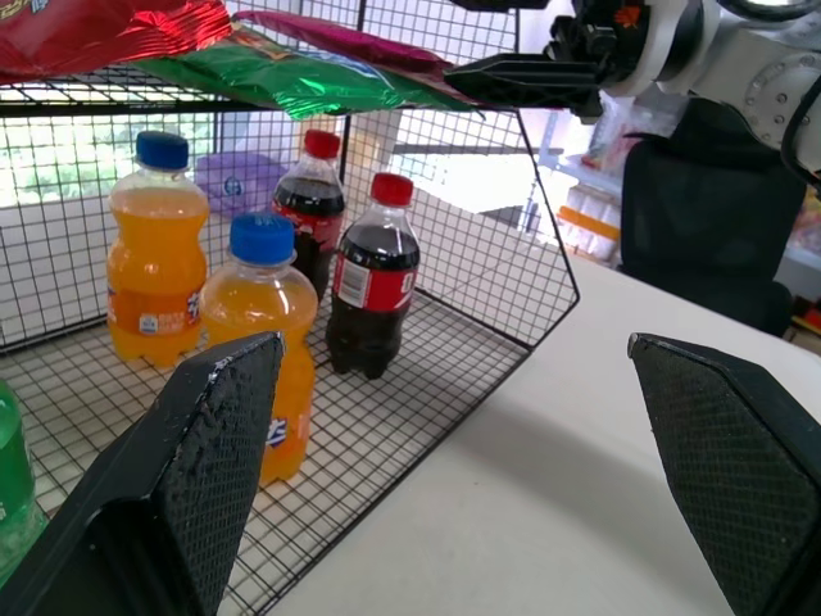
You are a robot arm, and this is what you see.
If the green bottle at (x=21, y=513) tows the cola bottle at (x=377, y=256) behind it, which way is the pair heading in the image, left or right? left
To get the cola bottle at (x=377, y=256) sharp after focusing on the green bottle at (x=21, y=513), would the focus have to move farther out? yes
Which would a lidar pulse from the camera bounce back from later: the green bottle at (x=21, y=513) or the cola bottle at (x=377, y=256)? the cola bottle
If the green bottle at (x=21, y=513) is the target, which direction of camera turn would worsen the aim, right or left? right
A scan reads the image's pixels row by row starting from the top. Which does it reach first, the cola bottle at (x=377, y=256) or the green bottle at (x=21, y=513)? the cola bottle
